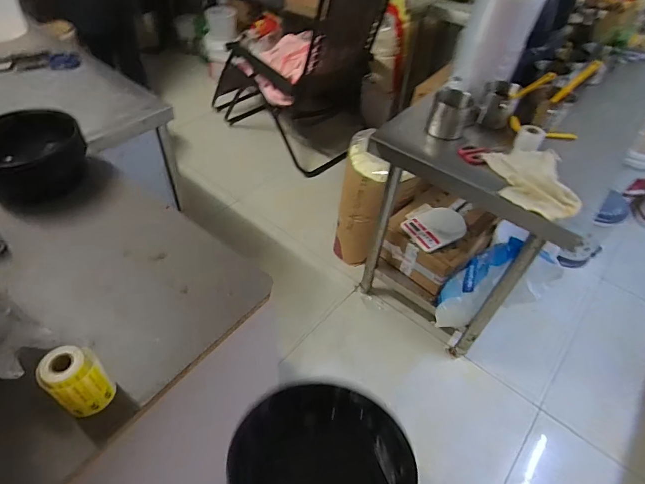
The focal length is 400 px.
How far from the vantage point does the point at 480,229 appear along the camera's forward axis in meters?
1.580

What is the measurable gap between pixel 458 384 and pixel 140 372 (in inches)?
50.94

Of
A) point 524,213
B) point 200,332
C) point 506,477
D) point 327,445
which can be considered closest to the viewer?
point 327,445

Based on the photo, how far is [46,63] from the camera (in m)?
1.332

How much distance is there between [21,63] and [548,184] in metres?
1.657

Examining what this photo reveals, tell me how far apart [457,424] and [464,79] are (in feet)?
4.056

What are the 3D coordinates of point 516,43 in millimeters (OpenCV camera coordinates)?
(563, -580, 1193)

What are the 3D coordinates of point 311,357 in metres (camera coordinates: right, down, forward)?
(-0.045, 0.453, 1.563)

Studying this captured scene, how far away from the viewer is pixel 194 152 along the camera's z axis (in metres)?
2.721

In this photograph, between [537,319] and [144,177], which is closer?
[144,177]

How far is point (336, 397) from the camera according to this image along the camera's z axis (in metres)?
0.574

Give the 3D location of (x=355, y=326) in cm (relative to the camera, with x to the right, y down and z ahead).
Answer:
(13.6, 36.1, 170.6)

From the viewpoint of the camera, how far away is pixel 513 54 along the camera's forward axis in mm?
1191

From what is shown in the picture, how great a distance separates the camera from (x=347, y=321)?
1695 mm

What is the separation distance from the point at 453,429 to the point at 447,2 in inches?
85.57

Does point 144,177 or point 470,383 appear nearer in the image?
point 144,177

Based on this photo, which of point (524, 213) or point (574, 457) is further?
point (574, 457)

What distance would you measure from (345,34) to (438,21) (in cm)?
65.8

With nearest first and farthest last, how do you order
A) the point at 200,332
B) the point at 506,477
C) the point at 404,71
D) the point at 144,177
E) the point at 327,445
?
1. the point at 327,445
2. the point at 200,332
3. the point at 144,177
4. the point at 506,477
5. the point at 404,71

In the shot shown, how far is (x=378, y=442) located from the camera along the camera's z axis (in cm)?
56.2

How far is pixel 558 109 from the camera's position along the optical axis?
48.18 inches

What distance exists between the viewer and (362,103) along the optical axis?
8.185ft

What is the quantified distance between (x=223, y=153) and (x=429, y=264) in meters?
1.640
